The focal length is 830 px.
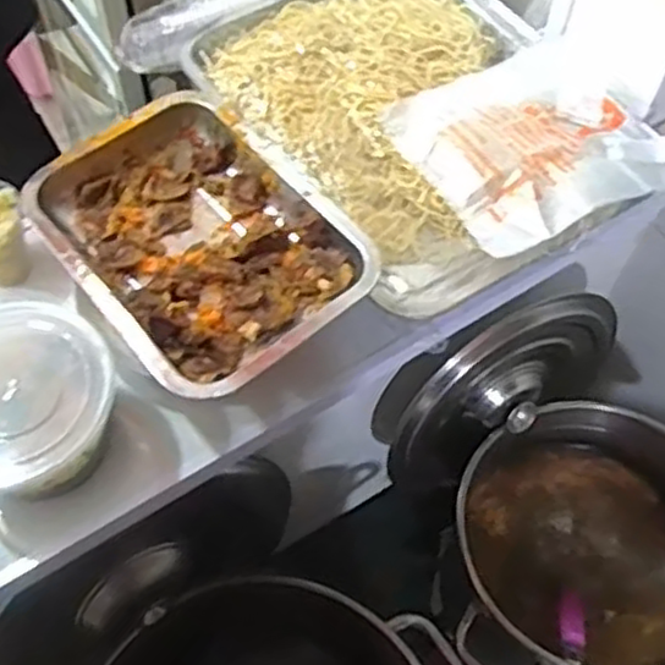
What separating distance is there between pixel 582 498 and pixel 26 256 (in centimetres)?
72.2

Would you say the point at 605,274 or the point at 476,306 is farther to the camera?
the point at 605,274

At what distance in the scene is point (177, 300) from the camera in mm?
618

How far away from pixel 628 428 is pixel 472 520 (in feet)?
0.770

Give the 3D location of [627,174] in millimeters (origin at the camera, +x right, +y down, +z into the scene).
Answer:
(240, -129, 687)

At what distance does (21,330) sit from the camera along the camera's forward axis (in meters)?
0.573

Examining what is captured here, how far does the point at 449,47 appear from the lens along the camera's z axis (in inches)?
30.78

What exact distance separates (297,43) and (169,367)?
1.209 ft

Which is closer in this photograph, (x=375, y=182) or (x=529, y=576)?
(x=375, y=182)

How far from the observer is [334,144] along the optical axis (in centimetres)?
73.3

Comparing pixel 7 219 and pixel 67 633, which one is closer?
pixel 7 219

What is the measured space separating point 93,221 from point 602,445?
0.720 meters

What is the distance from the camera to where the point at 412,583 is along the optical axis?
47.57 inches

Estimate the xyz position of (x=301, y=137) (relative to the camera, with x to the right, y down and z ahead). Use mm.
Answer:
(-28, -173, 736)

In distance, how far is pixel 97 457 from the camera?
0.597 meters

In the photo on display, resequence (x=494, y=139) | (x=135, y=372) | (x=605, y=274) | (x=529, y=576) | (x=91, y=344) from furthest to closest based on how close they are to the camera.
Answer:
(x=605, y=274)
(x=529, y=576)
(x=494, y=139)
(x=135, y=372)
(x=91, y=344)

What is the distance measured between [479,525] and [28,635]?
1.780 ft

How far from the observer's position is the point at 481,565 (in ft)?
3.307

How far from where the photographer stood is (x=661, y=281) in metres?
1.184

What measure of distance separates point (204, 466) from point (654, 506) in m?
0.641

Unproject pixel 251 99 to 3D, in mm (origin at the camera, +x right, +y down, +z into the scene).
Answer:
(-74, -211, 747)

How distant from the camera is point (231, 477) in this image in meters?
0.803

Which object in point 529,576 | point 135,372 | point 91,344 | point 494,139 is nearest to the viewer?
point 91,344
